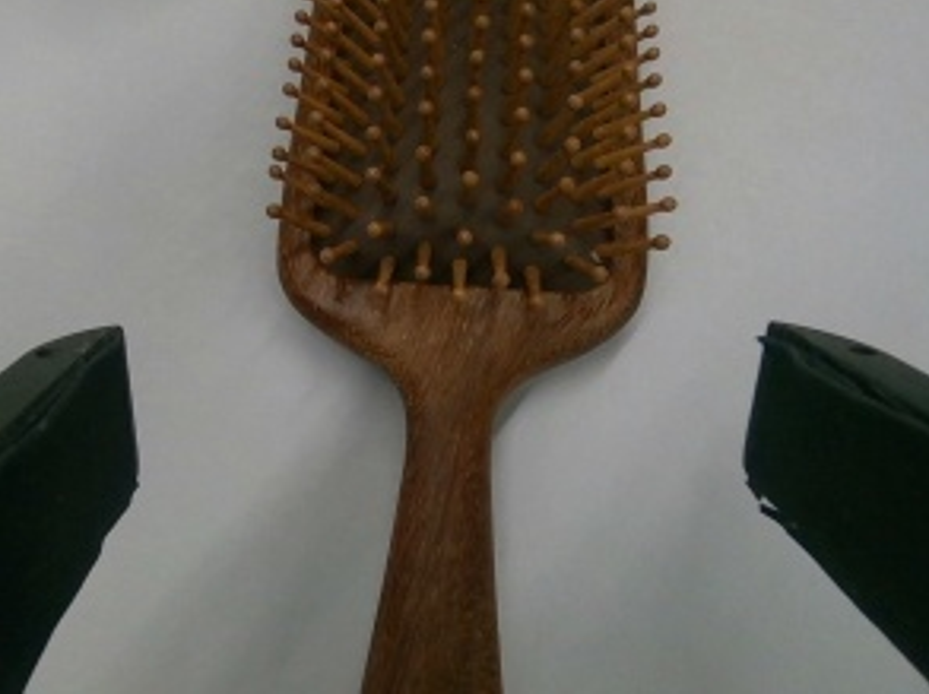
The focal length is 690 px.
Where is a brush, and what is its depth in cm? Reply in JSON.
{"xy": [464, 210], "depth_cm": 14.5}
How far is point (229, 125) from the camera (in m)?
0.19
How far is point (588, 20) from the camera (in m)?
0.16
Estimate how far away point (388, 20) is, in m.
0.16
